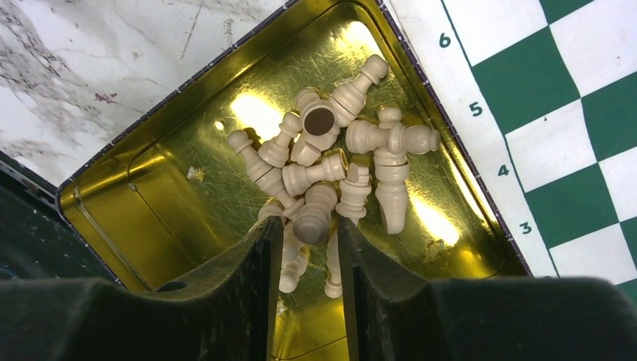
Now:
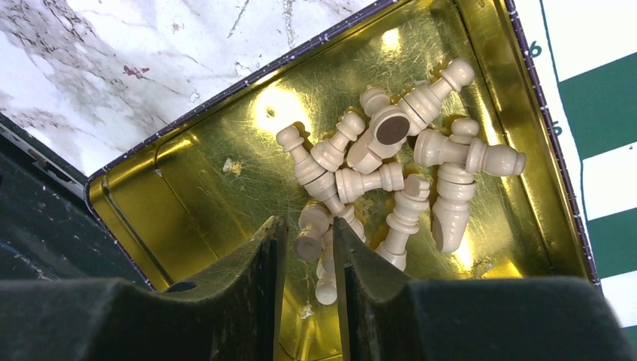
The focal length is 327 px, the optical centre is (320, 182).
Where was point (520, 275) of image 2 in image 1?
[472, 252]
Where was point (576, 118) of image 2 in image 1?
[493, 97]
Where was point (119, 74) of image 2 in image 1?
[91, 101]
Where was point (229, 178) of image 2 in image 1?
[194, 185]
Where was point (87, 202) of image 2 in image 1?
[59, 211]
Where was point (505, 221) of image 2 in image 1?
[447, 199]
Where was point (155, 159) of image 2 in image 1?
[128, 172]
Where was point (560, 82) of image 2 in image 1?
[472, 66]
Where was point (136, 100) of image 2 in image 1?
[108, 122]
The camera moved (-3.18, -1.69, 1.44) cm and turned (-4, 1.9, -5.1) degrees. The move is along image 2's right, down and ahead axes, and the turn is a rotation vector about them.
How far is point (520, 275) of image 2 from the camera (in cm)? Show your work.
Same point in image 1: (472, 252)
Lens distortion: small
Corrected for the turn = (472, 252) rotated by (4, -1.9, 5.1) degrees = (451, 240)
Shift in x = 451 − 520 = -69 px
Pixels from centre = 451 − 320 = 131 px
Depth = (focal length × move right − pixels from centre × move ahead) ÷ shift = (327 × (-3.18) − 131 × 1.44) ÷ (-69) = (-1039.86 − 188.64) ÷ (-69) = -1228.5 ÷ (-69) = 17.8 cm
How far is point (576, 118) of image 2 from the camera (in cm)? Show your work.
Same point in image 1: (493, 97)
Lens distortion: small
Corrected for the turn = (493, 97) rotated by (4, -1.9, 5.1) degrees = (490, 89)
Shift in x = 490 − 576 = -86 px
Pixels from centre = 490 − 320 = 170 px
Depth = (focal length × move right − pixels from centre × move ahead) ÷ shift = (327 × (-3.18) − 170 × 1.44) ÷ (-86) = (-1039.86 − 244.8) ÷ (-86) = -1284.66 ÷ (-86) = 14.9 cm
